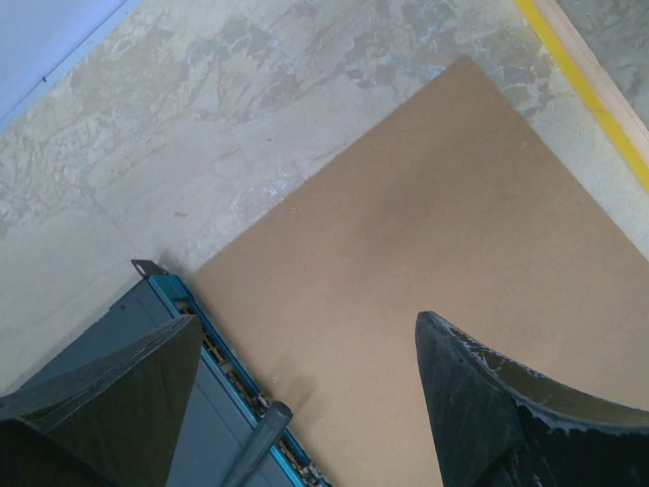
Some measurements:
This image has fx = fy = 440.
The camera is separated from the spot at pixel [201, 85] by 39.8 centimetres.
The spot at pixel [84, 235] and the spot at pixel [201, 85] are 17.8 centimetres apart.
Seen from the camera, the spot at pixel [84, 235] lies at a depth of 41.1 centimetres.
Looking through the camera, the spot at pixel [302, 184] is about 37.4 centimetres away.
